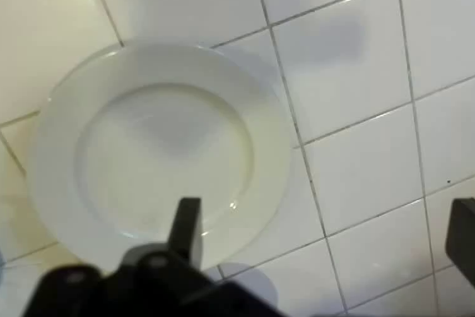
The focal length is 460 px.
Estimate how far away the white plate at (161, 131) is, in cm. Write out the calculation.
Real size ≈ 20.7 cm
Edge pixels: (29, 161), (289, 152)
Apparent size = √((289 − 29)² + (161 − 152)²) = 260 px
Distance = focal length × real size / apparent size = 460 × 20.7 / 260 = 36.6 cm
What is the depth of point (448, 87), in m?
0.426
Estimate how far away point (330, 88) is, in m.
0.399
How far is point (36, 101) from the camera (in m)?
0.346
